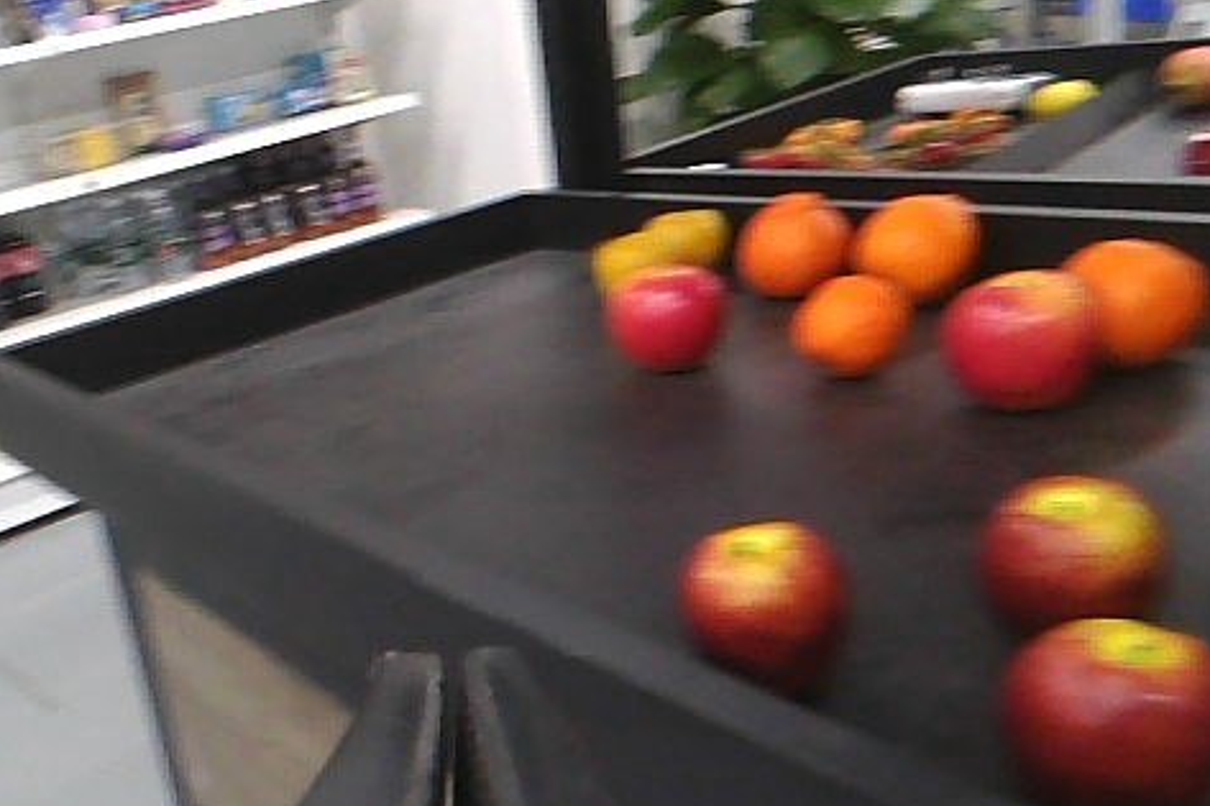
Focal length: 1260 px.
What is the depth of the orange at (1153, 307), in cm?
86.1
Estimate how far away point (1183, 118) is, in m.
1.56
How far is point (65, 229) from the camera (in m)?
3.09
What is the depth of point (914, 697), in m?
0.57
